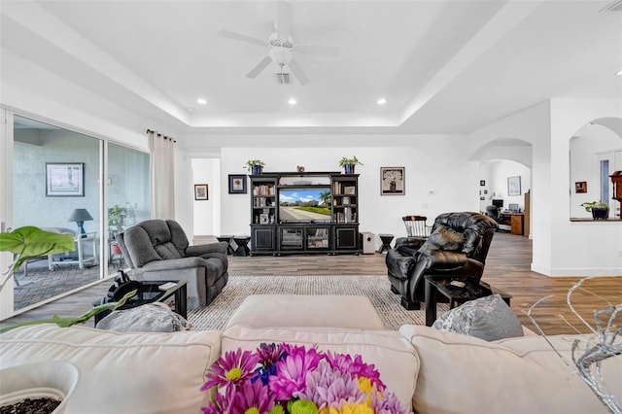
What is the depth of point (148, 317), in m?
1.069
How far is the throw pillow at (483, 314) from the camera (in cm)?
106.7
